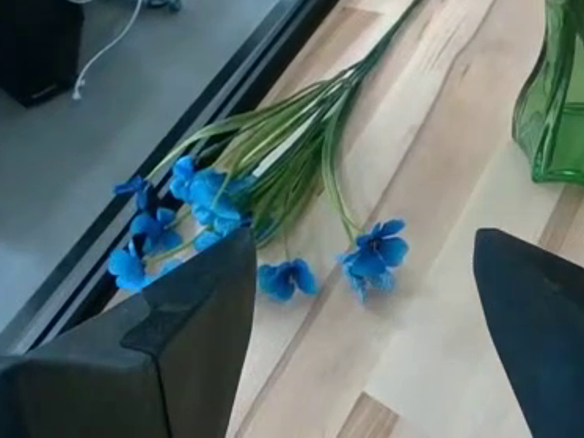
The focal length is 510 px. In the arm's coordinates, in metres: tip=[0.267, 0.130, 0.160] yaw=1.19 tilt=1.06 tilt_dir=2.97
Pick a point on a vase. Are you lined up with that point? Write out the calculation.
Vase: at (576, 123)
Where the gripper would land, going straight down: (470, 415)
Offset right in the picture ≈ 0.078 m
Offset up in the picture ≈ 0.117 m
Picture right, in the arm's axes = (cos(yaw), sin(yaw)) = (cos(1.19), sin(1.19)) = (0.372, 0.928)
Picture up, in the arm's axes = (-sin(yaw), cos(yaw)) = (-0.928, 0.372)
Move = offset right × picture right + offset up × picture up = 0.078 × (0.372, 0.928) + 0.117 × (-0.928, 0.372) = (-0.080, 0.116) m
Goal = tip + move = (0.267, 0.130) + (-0.080, 0.116) = (0.187, 0.246) m
Length of the move = √((-0.080)² + 0.116²) = 0.141 m
Lined up (within 0.02 m)? 0.141 ≥ 0.02, so no
